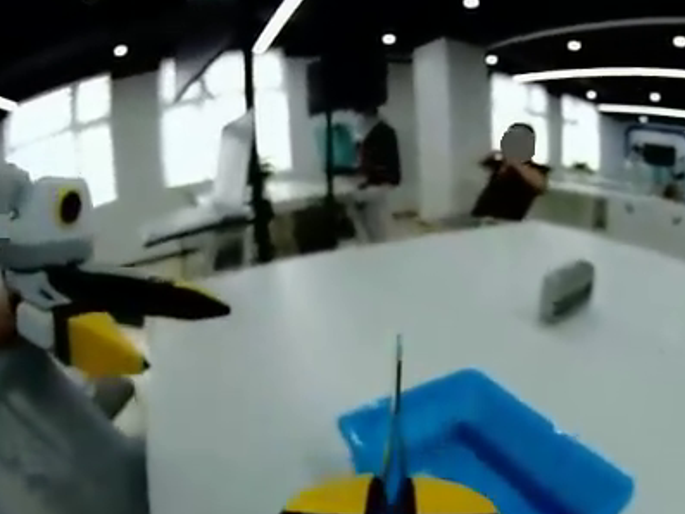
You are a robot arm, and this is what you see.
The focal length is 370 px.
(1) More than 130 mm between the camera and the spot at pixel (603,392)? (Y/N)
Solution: Y
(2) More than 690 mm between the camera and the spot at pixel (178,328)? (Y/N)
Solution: N
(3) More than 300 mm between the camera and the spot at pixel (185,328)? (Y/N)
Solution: Y
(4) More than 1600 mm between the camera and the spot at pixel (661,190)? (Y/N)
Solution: Y
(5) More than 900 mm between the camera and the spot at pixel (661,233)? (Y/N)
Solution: Y
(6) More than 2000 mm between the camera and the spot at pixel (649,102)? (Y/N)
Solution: Y
